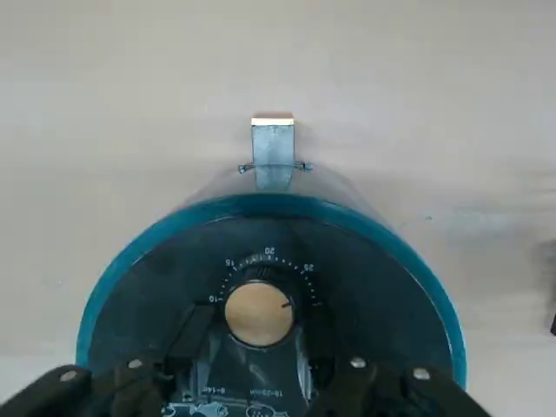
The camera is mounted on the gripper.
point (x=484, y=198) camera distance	0.416 m
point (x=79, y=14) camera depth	0.391 m
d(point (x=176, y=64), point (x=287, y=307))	0.357 m
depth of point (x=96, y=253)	0.447 m
